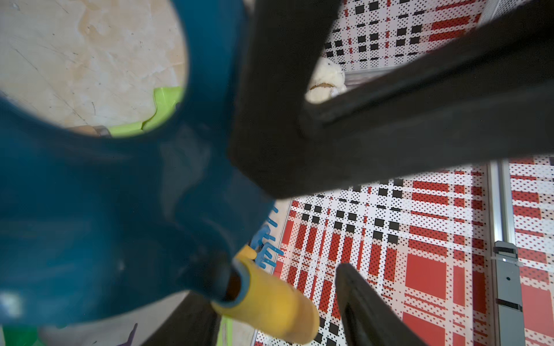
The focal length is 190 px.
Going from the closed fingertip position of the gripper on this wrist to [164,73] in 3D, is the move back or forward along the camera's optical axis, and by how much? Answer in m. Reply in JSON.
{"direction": "forward", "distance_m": 0.136}

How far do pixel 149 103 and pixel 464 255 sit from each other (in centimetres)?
61.9

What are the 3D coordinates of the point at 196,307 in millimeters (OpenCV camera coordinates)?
(-29, 45, 68)

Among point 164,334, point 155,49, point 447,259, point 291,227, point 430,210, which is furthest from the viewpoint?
point 291,227

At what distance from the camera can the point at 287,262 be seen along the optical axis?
57.5cm

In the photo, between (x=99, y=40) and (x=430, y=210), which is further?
(x=430, y=210)

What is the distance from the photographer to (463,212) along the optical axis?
436 mm

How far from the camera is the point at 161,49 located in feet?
0.738

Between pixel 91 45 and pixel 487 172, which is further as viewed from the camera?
pixel 487 172

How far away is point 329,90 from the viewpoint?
508 millimetres

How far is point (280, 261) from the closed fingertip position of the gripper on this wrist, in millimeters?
529

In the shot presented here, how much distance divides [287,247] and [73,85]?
1.810 feet

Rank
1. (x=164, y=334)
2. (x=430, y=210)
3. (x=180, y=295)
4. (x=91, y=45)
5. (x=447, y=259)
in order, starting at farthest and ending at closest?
(x=430, y=210)
(x=447, y=259)
(x=180, y=295)
(x=91, y=45)
(x=164, y=334)

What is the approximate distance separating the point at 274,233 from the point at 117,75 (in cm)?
42.1

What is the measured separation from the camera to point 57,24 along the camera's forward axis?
0.156 metres

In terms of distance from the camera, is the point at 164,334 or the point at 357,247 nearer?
the point at 164,334

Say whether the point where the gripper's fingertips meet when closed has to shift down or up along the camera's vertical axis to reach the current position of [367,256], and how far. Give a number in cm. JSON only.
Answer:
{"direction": "down", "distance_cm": 15.4}

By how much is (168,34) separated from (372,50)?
0.587m

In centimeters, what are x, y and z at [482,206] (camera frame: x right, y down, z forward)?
(44.8, 7.4, 42.5)

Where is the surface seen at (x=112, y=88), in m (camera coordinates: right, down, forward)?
(-0.164, -0.074, 0.190)

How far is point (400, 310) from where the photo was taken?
1.388 feet

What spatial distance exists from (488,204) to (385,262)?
0.807 feet

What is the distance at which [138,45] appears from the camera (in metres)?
0.205

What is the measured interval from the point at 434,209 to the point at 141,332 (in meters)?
0.594

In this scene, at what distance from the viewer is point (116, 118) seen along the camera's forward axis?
19.5 cm

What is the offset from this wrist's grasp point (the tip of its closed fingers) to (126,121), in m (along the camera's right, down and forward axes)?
(-0.160, -0.098, 0.107)

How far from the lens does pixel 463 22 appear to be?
1.533 ft
